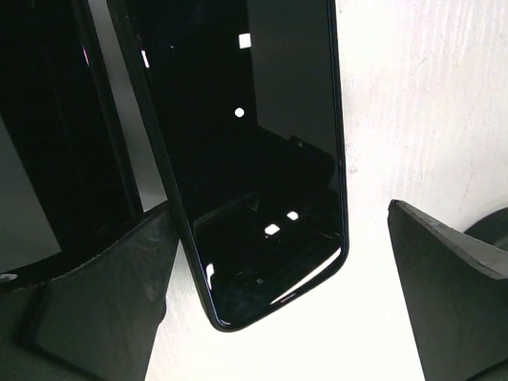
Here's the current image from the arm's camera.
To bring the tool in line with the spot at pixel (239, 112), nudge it left.
